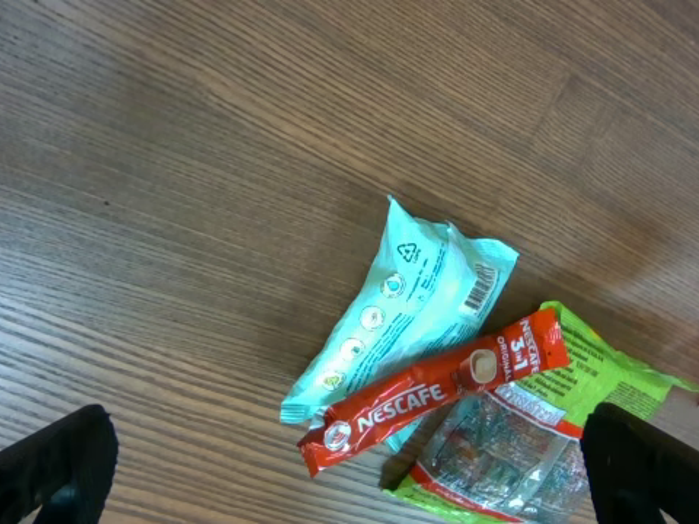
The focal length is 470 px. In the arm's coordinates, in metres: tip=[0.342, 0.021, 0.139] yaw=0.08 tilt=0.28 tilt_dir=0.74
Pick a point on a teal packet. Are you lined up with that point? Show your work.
Teal packet: at (420, 307)
Going straight down, the gripper lands at: (281, 246)
Gap right in the image ≈ 0.063 m
Gap up in the image ≈ -0.025 m
Image right, in the arm's axes = (cos(yaw), sin(yaw)) = (cos(0.08), sin(0.08)) = (0.997, 0.080)
Image up, in the arm's axes = (-sin(yaw), cos(yaw)) = (-0.080, 0.997)
Move = gap right × image right + gap up × image up = 0.063 × (0.997, 0.080) + (-0.025) × (-0.080, 0.997) = (0.065, -0.020) m
Target = tip + move = (0.342, 0.021) + (0.065, -0.020) = (0.407, 0.001) m
Length of the move = √(0.065² + (-0.020)²) = 0.068 m
Lined up (within 0.02 m)? 0.068 ≥ 0.02, so no
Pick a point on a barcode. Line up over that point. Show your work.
Barcode: at (482, 288)
Going straight down, the gripper lands at: (281, 246)
Gap right in the image ≈ 0.100 m
Gap up in the image ≈ -0.020 m
Image right, in the arm's axes = (cos(yaw), sin(yaw)) = (cos(0.08), sin(0.08)) = (0.997, 0.080)
Image up, in the arm's axes = (-sin(yaw), cos(yaw)) = (-0.080, 0.997)
Move = gap right × image right + gap up × image up = 0.100 × (0.997, 0.080) + (-0.020) × (-0.080, 0.997) = (0.101, -0.012) m
Target = tip + move = (0.342, 0.021) + (0.101, -0.012) = (0.443, 0.009) m
Length of the move = √(0.101² + (-0.012)²) = 0.102 m
Lined up before moving (within 0.02 m)? 0.102 ≥ 0.02, so no
